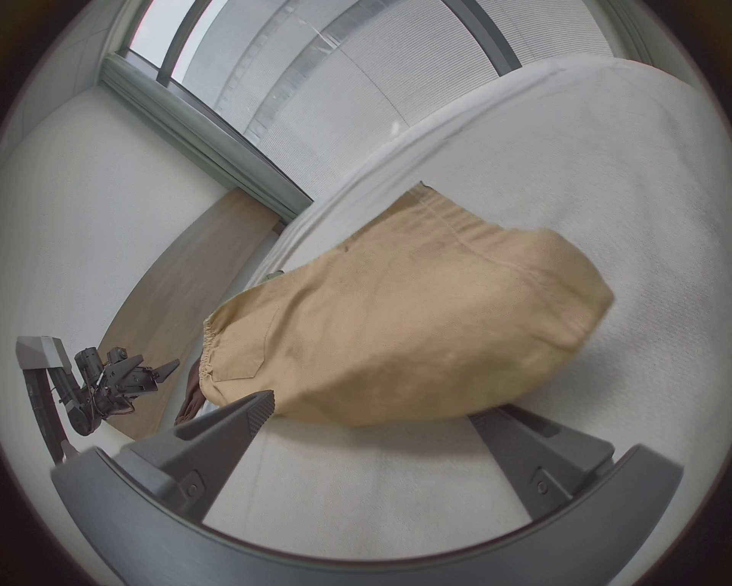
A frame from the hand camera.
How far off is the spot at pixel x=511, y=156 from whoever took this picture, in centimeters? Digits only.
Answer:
14.7
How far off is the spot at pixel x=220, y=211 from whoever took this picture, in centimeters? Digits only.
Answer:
98.9
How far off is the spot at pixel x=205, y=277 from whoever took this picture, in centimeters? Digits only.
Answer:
84.3
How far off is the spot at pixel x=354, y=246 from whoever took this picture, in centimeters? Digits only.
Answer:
25.5
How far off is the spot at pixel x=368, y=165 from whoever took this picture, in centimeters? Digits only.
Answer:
67.6
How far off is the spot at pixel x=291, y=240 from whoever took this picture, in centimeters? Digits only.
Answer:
74.1
